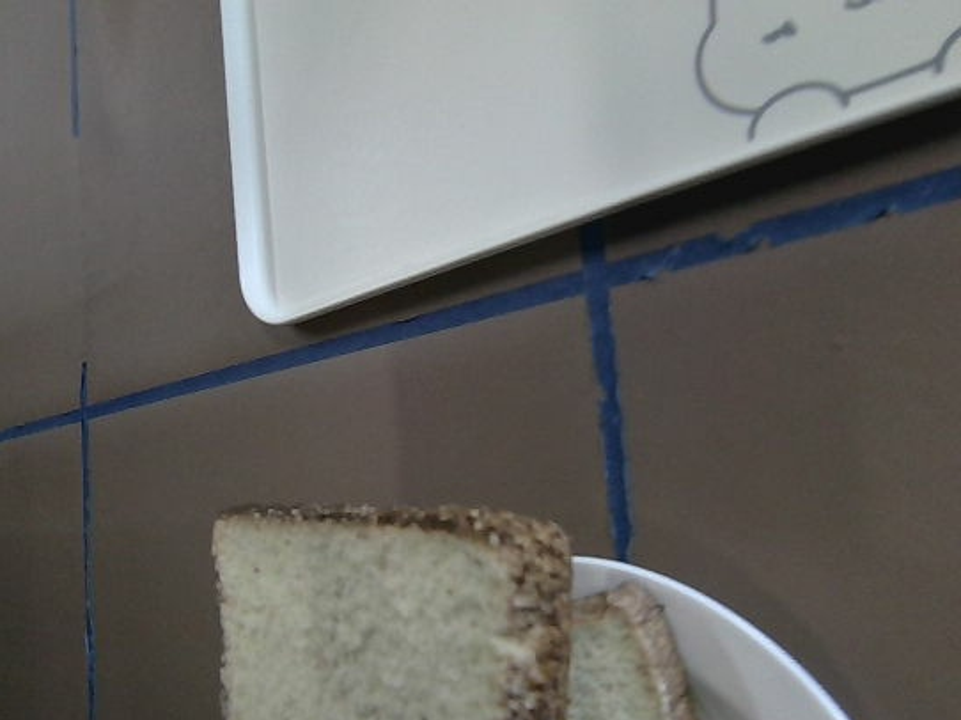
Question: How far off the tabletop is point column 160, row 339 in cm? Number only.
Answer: 0.0

